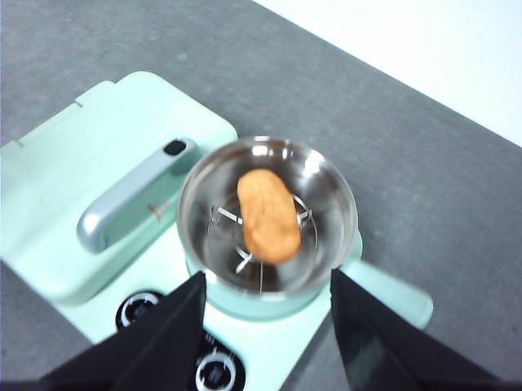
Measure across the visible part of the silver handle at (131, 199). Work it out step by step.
Real size ≈ 13.4 cm
Opposite edges: (80, 241), (197, 147)
Size in the image = √((197 − 80)² + (241 − 147)²) = 150 px
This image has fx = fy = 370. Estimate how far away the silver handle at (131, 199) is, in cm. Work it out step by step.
Depth = focal length × real size ÷ size in the image = 370 × 13.4 ÷ 150 = 33.1 cm
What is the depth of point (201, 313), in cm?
11.3
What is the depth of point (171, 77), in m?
0.571
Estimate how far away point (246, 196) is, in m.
0.326
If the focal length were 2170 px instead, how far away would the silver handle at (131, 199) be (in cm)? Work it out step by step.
Depth = focal length × real size ÷ size in the image = 2170 × 13.4 ÷ 150 = 193.9 cm
